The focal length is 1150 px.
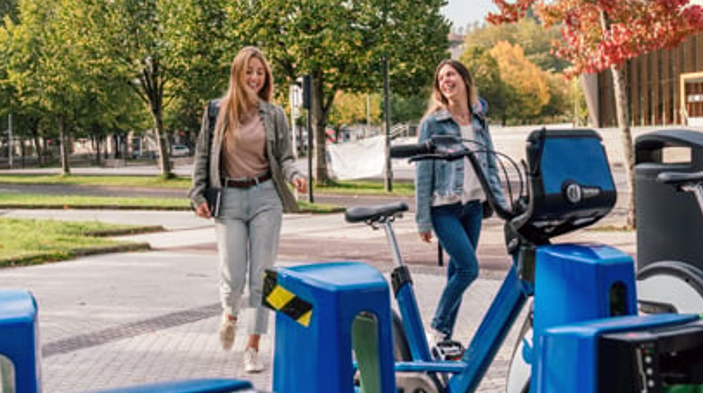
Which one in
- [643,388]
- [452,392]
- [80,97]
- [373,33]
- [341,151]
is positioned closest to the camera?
[643,388]

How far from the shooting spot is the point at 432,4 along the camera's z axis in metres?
35.1

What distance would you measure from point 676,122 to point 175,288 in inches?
2295

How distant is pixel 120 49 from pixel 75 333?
34.8 meters

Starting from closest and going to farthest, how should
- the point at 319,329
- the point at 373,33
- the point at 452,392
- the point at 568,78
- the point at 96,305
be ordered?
the point at 319,329 → the point at 452,392 → the point at 96,305 → the point at 568,78 → the point at 373,33

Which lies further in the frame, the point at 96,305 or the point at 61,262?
the point at 61,262

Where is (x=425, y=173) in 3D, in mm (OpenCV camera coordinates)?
(376, -115, 5891)

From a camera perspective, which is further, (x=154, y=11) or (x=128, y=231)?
(x=154, y=11)

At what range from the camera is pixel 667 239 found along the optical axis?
7149 mm

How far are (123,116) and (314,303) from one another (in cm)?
6212

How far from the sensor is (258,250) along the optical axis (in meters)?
7.10

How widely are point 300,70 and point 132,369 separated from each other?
27063mm

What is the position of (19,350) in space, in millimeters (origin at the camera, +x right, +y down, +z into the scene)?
(-724, 336, 2505)

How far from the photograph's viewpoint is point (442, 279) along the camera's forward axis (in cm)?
1184

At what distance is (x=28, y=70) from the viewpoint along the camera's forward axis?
49.3 m

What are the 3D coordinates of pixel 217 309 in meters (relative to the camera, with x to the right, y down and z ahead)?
(-1.17, 0.98, 10.02)

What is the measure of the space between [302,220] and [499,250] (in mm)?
6816

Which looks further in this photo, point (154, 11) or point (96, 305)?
point (154, 11)

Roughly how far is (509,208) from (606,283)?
43.6 inches

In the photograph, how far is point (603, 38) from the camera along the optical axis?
17.7m

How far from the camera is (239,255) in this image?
712 cm

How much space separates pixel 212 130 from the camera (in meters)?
7.10

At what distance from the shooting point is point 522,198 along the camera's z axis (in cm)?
427
